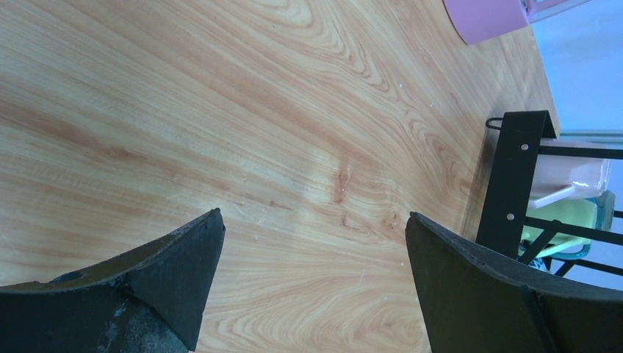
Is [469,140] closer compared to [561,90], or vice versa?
[469,140]

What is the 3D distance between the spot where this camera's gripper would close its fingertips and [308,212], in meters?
0.086

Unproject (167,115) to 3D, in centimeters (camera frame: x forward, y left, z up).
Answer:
(16.0, 7.5, 3.3)

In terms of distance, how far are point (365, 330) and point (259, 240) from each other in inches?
6.61

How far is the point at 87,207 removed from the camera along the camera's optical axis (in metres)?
0.140

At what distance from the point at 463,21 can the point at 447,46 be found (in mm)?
31

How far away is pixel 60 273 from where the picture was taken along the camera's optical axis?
0.447 feet

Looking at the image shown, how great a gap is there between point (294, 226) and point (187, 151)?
0.305 ft

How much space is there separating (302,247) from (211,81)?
0.423 feet

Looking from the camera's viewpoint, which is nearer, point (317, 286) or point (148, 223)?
point (148, 223)

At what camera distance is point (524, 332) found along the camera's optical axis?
0.065 meters

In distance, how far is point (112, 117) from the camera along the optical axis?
5.63 inches

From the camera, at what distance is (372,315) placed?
31.1 centimetres

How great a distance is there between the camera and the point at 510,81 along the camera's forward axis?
1.695ft

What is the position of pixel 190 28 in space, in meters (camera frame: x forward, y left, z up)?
(0.162, 0.065, 0.078)

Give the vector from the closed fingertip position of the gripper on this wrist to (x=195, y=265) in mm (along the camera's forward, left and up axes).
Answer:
(-36, 42, -13)

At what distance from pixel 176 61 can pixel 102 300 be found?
13.0 cm

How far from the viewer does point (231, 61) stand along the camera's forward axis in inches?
7.08

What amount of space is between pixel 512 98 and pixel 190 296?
1.951 ft

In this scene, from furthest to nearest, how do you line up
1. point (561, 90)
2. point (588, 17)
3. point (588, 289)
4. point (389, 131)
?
point (561, 90) → point (588, 17) → point (389, 131) → point (588, 289)

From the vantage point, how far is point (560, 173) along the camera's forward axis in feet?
1.284

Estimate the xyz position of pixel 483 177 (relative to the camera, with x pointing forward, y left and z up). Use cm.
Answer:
(47.7, -25.0, 0.3)

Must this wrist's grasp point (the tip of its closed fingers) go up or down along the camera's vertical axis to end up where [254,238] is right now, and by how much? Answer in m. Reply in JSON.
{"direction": "down", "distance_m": 0.021}

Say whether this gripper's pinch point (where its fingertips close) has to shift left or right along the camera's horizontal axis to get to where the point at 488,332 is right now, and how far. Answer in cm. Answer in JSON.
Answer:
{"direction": "right", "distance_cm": 4.4}

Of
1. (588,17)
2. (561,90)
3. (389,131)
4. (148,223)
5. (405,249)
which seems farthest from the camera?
(561,90)

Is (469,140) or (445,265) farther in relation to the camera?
(469,140)

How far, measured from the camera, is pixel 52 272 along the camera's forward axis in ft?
0.441
